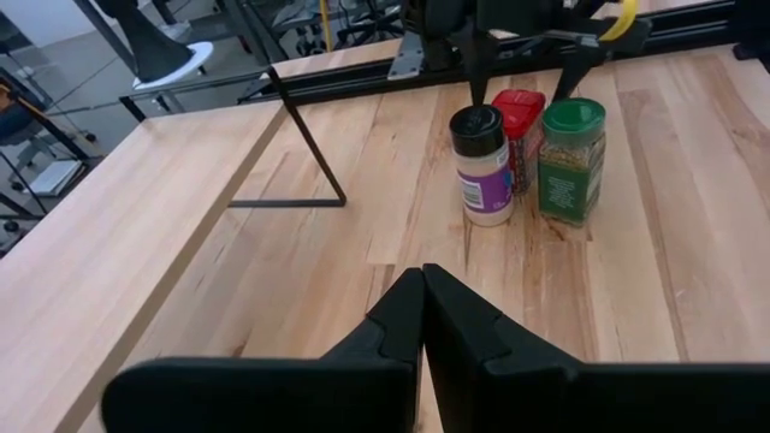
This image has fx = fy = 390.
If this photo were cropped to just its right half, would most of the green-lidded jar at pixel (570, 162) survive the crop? Yes
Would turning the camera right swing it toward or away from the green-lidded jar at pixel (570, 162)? Toward
